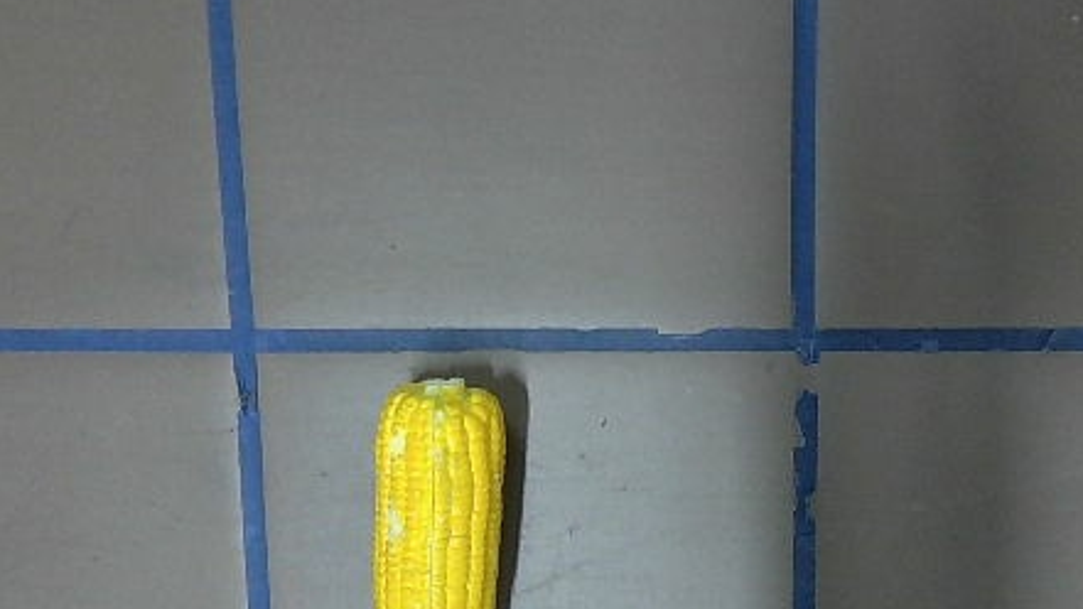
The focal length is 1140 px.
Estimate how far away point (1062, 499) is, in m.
0.49
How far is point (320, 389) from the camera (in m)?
0.49
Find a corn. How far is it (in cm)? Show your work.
Location: (443, 428)
Edge pixels: (373, 580), (493, 583)
Size in pixels = √((493 - 373)² + (583 - 580)²) = 120 px
Physical size ≈ 4.8 cm
Distance from the camera = focal length × physical size / size in pixels = 1140 × 4.8 / 120 = 45.6 cm
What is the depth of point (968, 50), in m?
0.46
